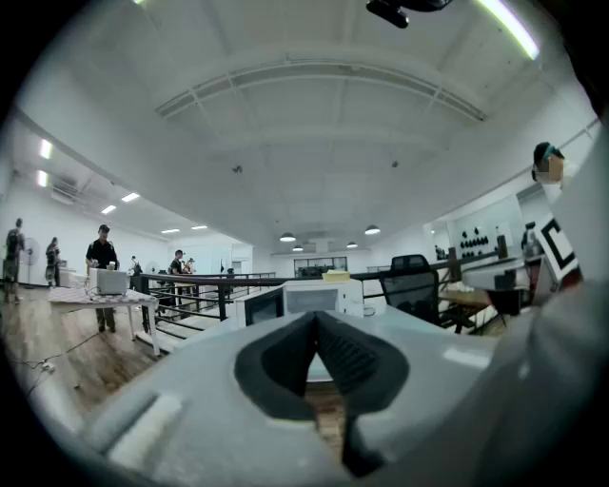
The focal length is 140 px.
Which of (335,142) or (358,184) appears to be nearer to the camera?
(335,142)

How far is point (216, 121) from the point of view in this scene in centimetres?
185.4

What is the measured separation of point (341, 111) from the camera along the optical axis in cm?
195.4

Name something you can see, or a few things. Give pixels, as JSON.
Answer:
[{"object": "microwave", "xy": [320, 298]}]

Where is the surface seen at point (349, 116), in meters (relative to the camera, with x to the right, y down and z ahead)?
(0.711, -2.246, 2.025)

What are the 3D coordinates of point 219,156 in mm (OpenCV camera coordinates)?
(-1974, -1884, 2564)

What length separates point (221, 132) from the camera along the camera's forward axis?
2.08 meters

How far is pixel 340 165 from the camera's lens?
3050 mm

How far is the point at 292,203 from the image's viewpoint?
4350 millimetres

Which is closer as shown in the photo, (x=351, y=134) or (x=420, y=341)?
(x=420, y=341)

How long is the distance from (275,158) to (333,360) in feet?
11.35

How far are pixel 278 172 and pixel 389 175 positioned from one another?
279.6 cm

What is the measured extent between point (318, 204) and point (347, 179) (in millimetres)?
1335

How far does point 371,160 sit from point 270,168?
7.657 ft

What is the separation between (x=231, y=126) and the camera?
2018 millimetres

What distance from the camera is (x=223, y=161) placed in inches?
106.10

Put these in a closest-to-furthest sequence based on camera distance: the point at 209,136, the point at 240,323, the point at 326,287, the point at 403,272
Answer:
1. the point at 240,323
2. the point at 326,287
3. the point at 403,272
4. the point at 209,136

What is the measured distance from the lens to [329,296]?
35.62 inches
